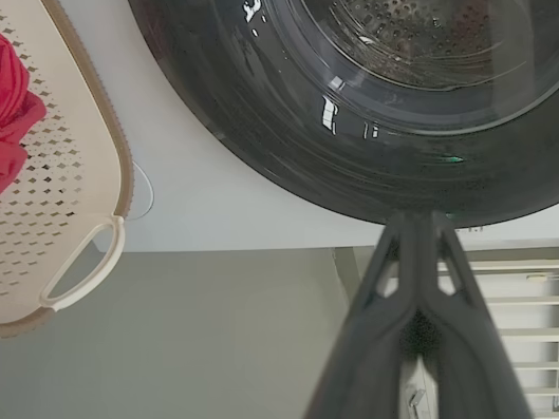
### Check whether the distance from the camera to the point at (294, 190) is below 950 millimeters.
Yes.

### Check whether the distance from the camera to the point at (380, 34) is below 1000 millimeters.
Yes.

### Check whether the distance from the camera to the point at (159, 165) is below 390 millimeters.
No.

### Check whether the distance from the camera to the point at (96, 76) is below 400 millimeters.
No.

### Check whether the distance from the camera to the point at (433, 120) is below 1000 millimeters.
Yes.

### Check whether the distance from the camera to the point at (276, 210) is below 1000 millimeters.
Yes.

